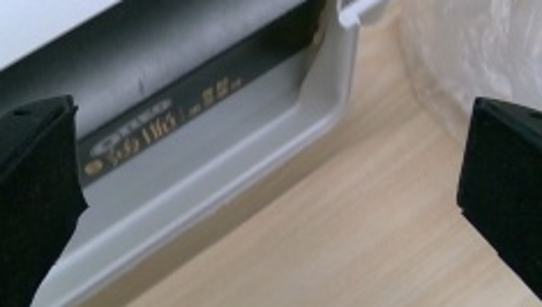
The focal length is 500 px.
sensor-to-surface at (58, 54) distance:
20.4 cm
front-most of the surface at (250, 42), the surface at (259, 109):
the surface at (250, 42)
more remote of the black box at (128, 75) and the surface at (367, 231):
the surface at (367, 231)
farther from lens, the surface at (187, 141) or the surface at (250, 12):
the surface at (187, 141)
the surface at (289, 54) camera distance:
25.4 cm
